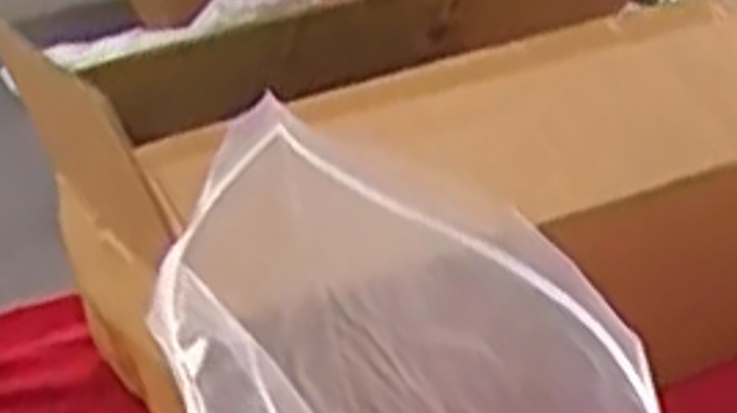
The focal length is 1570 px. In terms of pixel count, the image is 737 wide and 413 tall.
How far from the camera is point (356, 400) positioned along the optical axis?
602 millimetres

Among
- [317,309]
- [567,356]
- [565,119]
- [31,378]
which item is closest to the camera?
[567,356]

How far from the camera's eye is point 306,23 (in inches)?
33.10

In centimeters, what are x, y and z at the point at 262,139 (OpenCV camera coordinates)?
(-3.2, -2.0, 47.7)

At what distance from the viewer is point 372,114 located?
732 millimetres

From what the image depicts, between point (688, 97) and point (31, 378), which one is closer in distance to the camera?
point (688, 97)

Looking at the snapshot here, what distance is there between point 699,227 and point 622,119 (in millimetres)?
72

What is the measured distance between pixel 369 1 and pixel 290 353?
1.127ft

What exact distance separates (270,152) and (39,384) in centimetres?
49.8

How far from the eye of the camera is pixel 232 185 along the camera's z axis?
0.478 meters

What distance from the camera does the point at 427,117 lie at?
74.9cm

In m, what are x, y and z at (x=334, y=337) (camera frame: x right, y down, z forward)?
(-0.013, 0.048, 0.571)

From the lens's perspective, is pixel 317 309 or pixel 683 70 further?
pixel 683 70

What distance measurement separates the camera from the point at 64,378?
935 millimetres

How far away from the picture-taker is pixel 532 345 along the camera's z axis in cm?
45.6

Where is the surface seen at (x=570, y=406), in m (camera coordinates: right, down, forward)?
(0.060, 0.059, 0.459)

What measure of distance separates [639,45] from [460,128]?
128mm

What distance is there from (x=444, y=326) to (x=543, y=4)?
0.475 m

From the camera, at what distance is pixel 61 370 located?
3.085 feet

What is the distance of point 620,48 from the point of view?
2.690 feet

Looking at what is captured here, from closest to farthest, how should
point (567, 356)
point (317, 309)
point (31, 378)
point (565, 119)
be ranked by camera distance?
point (567, 356) → point (317, 309) → point (565, 119) → point (31, 378)

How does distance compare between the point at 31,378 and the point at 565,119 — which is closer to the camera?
the point at 565,119

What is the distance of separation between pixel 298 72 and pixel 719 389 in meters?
0.282
